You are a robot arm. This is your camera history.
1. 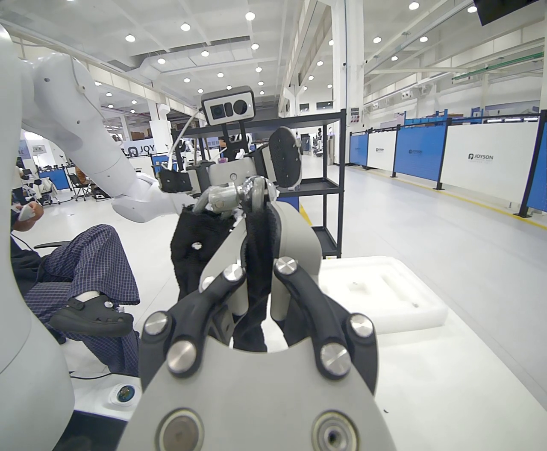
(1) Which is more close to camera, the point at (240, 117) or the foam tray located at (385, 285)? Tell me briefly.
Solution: Pretty sure it's the point at (240, 117).
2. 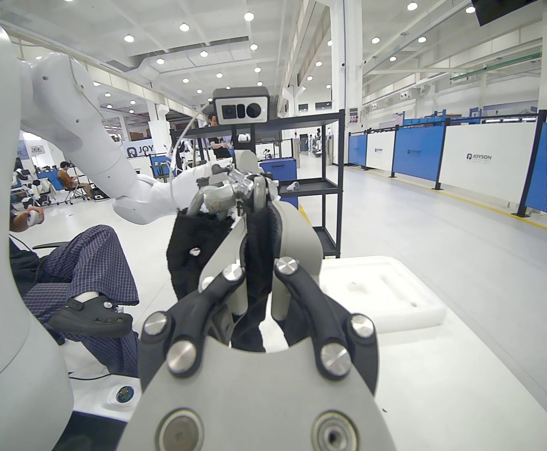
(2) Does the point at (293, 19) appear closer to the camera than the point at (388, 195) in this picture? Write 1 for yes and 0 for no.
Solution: 0
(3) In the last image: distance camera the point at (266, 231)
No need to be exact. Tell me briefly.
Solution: 114 millimetres, roughly.
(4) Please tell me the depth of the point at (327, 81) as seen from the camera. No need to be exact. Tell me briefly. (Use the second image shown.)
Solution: It's about 5241 millimetres away.
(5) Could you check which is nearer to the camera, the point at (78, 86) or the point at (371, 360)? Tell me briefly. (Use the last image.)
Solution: It's the point at (371, 360).
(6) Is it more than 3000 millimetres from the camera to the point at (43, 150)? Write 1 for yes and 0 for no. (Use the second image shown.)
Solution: 1
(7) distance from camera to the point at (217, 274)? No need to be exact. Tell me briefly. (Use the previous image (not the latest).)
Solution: I'd estimate 90 millimetres.
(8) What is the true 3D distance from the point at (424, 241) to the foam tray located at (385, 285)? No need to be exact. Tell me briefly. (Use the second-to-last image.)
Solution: They're about 1832 millimetres apart.
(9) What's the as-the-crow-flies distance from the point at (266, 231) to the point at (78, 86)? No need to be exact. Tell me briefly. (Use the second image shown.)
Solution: That's roughly 430 millimetres.
